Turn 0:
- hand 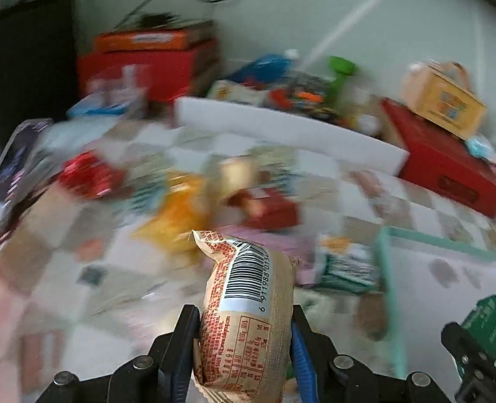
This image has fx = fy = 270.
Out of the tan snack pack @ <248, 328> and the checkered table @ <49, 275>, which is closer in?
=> Weighing the tan snack pack @ <248, 328> against the checkered table @ <49, 275> for camera distance, the nearer is the tan snack pack.
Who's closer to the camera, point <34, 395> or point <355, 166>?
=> Out of point <34, 395> and point <355, 166>, closest to the camera is point <34, 395>.
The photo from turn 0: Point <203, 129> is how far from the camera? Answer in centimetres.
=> Seen from the camera, point <203, 129> lies at a depth of 41.4 cm.
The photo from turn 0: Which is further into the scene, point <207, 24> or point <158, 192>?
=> Of point <207, 24> and point <158, 192>, the one sitting further away is point <207, 24>.
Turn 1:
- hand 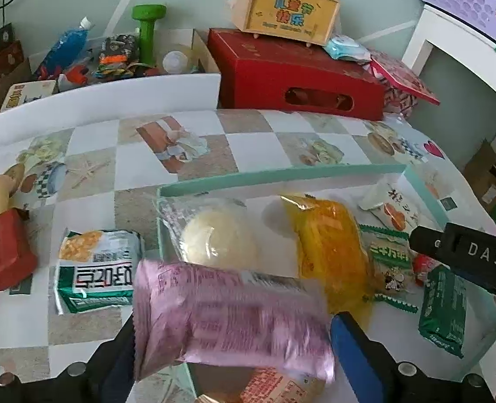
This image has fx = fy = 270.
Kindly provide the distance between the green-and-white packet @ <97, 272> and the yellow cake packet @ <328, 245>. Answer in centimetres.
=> A straight line from the green-and-white packet @ <97, 272> to the yellow cake packet @ <328, 245> would be 15.9 cm long.
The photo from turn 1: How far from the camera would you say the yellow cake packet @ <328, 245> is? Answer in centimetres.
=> The camera is separated from the yellow cake packet @ <328, 245> by 18.1 cm.
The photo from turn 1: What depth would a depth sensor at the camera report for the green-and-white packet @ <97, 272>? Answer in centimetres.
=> Relative to the camera, the green-and-white packet @ <97, 272> sits at a depth of 15.3 cm.
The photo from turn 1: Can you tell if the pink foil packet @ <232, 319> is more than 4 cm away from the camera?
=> yes
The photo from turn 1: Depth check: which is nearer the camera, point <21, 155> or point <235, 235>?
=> In the depth comparison of point <21, 155> and point <235, 235>, the closer one is point <235, 235>.
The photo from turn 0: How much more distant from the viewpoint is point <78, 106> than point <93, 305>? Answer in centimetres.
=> Along the viewing axis, point <78, 106> lies beyond point <93, 305> by 26.8 cm.
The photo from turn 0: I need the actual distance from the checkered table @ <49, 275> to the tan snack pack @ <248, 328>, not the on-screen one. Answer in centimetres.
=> The tan snack pack @ <248, 328> lies at a distance from the checkered table @ <49, 275> of about 23.2 cm.
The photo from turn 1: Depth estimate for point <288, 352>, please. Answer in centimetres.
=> The camera is separated from point <288, 352> by 9.8 cm.
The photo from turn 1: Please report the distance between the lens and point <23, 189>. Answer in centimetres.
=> Point <23, 189> has a depth from the camera of 20.9 cm.
